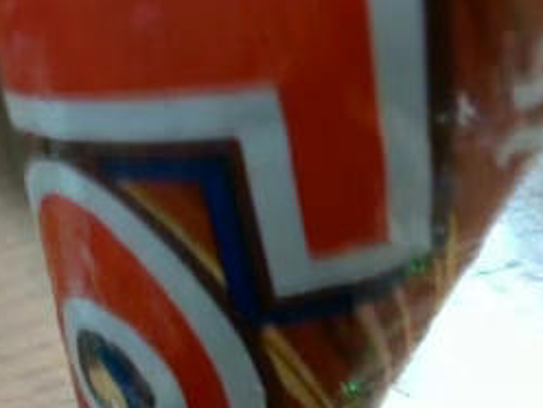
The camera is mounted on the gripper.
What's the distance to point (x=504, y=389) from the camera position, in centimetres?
9.3 centimetres.
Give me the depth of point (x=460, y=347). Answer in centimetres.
8.9 centimetres.
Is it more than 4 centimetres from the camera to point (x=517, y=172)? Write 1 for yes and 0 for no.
1
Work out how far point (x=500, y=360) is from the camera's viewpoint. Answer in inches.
3.5 inches.
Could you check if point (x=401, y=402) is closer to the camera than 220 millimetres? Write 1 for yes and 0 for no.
1
